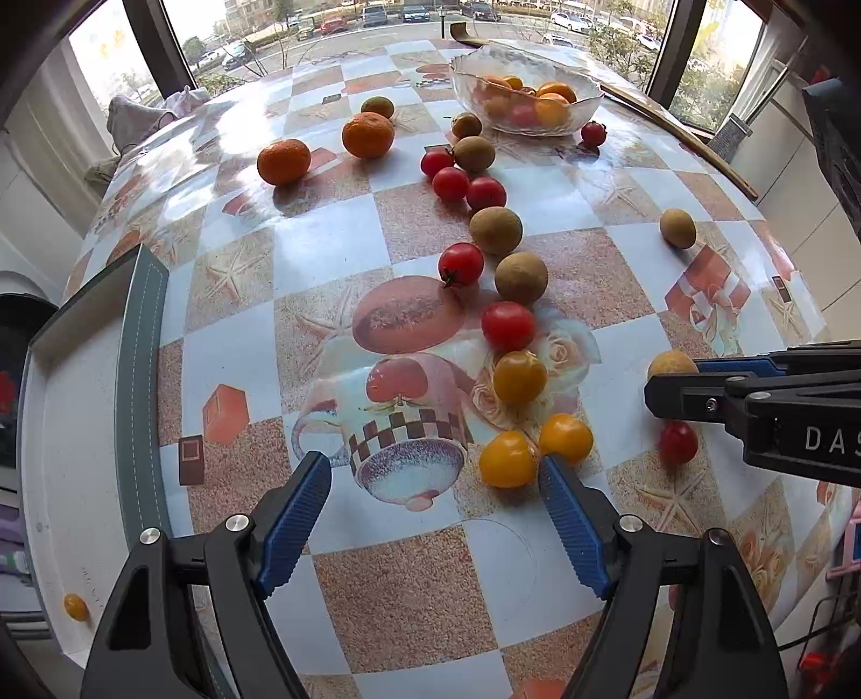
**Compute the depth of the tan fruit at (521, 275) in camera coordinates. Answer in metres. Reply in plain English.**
The range from the camera to the tan fruit at (521, 275) is 0.14 m.

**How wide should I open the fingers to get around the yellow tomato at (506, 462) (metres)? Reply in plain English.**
To fit around the yellow tomato at (506, 462), the fingers should spread 0.02 m.

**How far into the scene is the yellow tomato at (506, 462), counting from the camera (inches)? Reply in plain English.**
The camera sees the yellow tomato at (506, 462) at a depth of 5 in.

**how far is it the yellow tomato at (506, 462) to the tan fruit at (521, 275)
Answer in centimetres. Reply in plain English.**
Measured point to point, the yellow tomato at (506, 462) and the tan fruit at (521, 275) are 8 cm apart.

